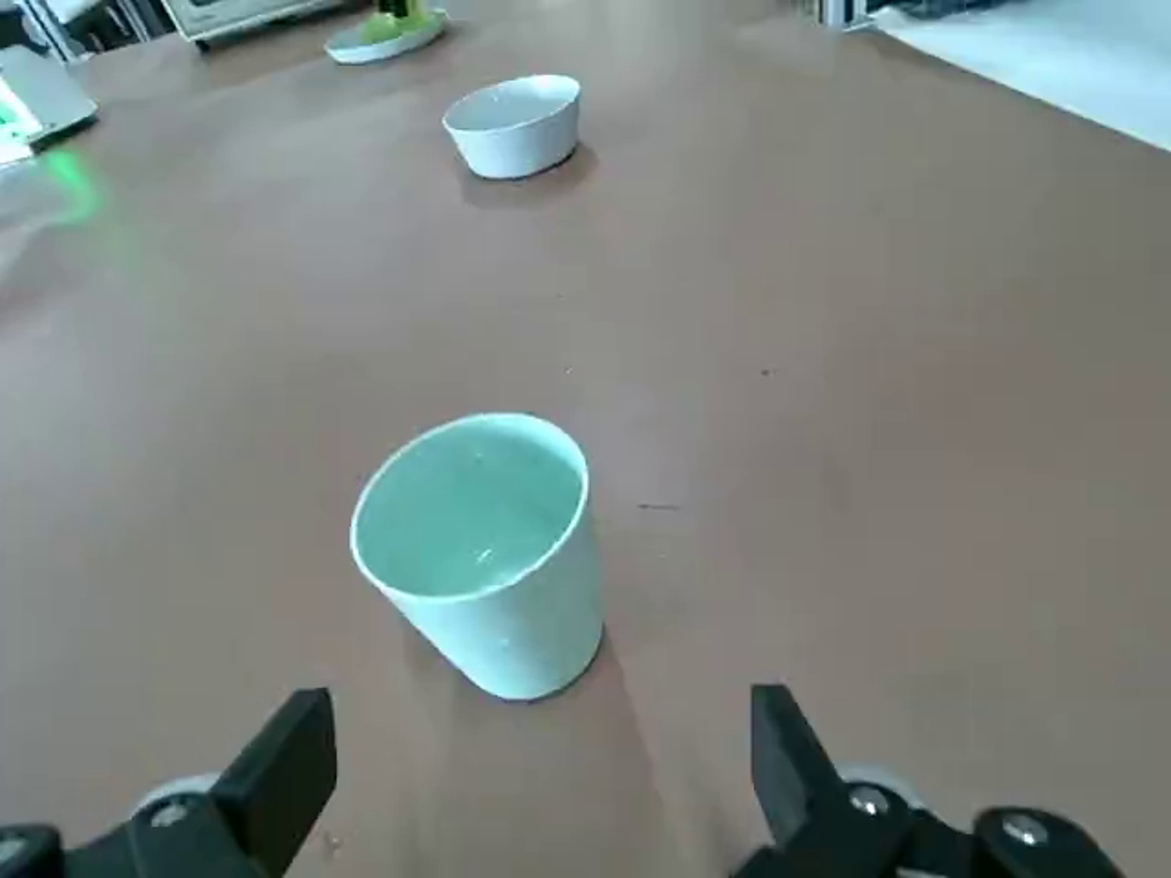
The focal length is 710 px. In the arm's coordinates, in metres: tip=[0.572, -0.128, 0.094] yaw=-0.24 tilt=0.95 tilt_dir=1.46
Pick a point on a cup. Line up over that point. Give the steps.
Cup: at (469, 529)
Going straight down, the gripper lands at: (617, 836)
Error right in the picture ≈ -0.049 m
Error up in the picture ≈ 0.101 m
Picture right, in the arm's axes = (cos(yaw), sin(yaw)) = (cos(-0.24), sin(-0.24)) = (0.971, -0.238)
Picture up, in the arm's axes = (-sin(yaw), cos(yaw)) = (0.238, 0.971)
Move = error right × picture right + error up × picture up = -0.049 × (0.971, -0.238) + 0.101 × (0.238, 0.971) = (-0.024, 0.110) m
Target = tip + move = (0.572, -0.128) + (-0.024, 0.110) = (0.548, -0.018) m
Length of the move = √((-0.024)² + 0.110²) = 0.113 m
Already lined up (within 0.02 m)? 0.113 ≥ 0.02, so no
